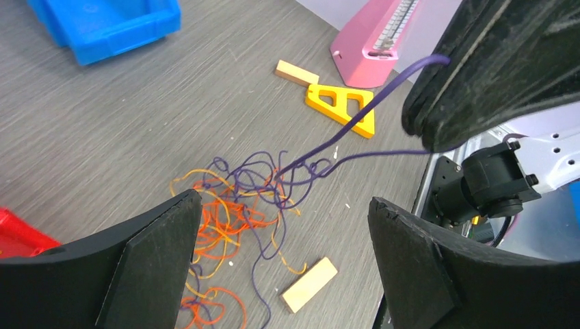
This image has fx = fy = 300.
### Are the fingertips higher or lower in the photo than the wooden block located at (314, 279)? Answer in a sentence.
The fingertips are higher in the photo.

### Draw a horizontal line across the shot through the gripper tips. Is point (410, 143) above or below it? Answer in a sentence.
Point (410, 143) appears above the gripper tips in the shot.

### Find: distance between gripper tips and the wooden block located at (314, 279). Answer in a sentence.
The gap between the jaw tips and the wooden block located at (314, 279) is about 24.1 cm.

